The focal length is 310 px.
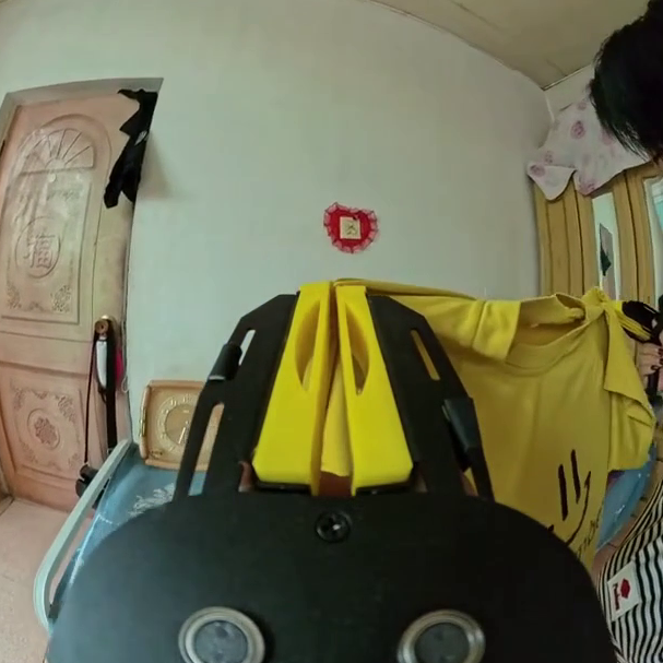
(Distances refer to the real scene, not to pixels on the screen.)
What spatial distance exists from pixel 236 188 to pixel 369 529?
1454mm

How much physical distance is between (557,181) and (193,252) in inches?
87.67

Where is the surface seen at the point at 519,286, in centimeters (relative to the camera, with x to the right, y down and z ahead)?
(123.4, -26.5, 178.0)

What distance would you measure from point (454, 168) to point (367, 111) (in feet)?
1.968

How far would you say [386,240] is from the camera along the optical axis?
1.475m

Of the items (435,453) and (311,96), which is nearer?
(435,453)

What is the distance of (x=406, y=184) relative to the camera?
1457 mm

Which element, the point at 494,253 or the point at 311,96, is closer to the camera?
the point at 311,96

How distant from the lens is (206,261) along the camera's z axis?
4.199 ft

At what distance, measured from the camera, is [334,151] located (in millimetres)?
1340

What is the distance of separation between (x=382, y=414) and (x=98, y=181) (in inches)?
68.30

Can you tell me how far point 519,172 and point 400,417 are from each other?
229.9cm

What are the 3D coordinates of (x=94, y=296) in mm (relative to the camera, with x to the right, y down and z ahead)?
(-1128, -133, 1203)

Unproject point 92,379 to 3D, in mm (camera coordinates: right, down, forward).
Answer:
(-1155, 267, 1228)

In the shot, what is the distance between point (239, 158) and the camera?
123.8 cm

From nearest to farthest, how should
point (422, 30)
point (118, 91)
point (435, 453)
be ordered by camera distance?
1. point (435, 453)
2. point (118, 91)
3. point (422, 30)

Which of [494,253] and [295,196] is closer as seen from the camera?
[295,196]

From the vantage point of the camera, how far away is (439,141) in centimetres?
147.7

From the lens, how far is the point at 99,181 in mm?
1136

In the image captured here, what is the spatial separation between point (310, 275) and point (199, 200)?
2.049ft

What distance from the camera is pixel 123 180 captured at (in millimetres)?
1133

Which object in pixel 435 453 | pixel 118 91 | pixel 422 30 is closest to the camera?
pixel 435 453

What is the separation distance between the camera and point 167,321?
4.184 feet
